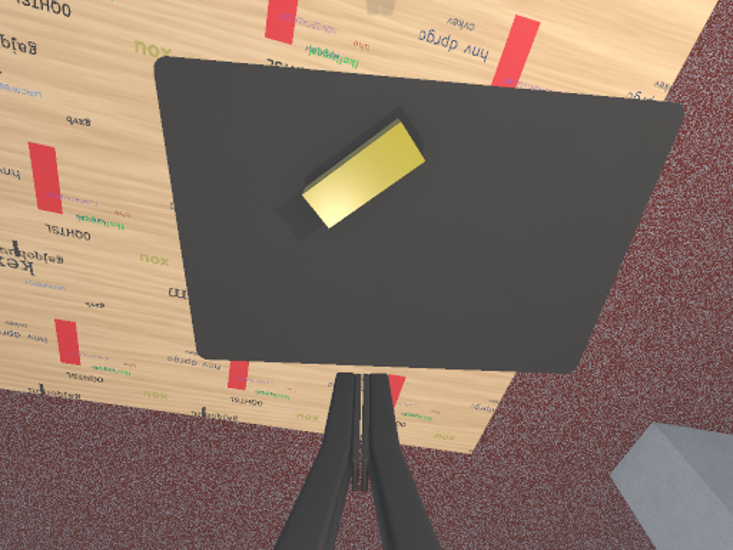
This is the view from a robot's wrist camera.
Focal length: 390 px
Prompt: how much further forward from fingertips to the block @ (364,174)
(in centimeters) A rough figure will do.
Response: 27 centimeters

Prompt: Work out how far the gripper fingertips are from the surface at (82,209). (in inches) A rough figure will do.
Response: 16 inches

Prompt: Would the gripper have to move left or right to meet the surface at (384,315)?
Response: Right

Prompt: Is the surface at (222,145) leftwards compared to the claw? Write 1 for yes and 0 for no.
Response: 1

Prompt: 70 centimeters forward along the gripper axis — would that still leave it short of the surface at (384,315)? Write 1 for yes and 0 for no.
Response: 0

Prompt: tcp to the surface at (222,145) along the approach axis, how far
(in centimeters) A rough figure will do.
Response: 29 centimeters

